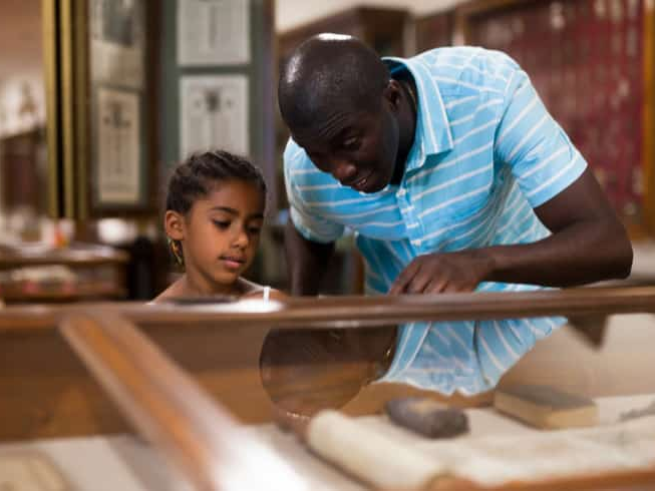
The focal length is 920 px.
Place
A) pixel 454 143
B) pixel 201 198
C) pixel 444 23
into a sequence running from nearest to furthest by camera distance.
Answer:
pixel 454 143
pixel 201 198
pixel 444 23

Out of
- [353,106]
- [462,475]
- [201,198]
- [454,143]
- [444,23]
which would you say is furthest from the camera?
[444,23]

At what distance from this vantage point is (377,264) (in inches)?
78.1

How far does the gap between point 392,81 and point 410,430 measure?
722mm

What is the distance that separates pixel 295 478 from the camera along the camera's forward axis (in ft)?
2.01

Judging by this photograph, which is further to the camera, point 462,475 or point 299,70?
point 299,70

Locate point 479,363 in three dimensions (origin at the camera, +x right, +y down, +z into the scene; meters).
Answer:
(0.19, 0.15, 1.17)

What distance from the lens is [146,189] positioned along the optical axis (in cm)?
410

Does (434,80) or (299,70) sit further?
(434,80)

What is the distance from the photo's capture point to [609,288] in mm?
1236

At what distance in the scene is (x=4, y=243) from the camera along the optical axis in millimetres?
7740

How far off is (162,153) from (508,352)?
10.3 ft

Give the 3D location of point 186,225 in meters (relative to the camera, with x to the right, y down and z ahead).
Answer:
(-0.31, -0.04, 2.00)

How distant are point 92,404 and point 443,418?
364mm

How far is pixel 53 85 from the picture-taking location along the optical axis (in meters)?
3.63

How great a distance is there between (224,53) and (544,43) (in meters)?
2.18

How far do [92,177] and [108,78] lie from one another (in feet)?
1.56

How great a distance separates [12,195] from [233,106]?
10979 millimetres

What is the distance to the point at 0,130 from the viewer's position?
14193 millimetres

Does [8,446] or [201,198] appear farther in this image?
[201,198]

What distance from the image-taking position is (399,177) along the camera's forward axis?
5.42 ft

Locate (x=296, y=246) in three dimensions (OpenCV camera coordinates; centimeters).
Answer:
(-7, 0, 198)

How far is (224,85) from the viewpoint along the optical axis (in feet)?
13.6
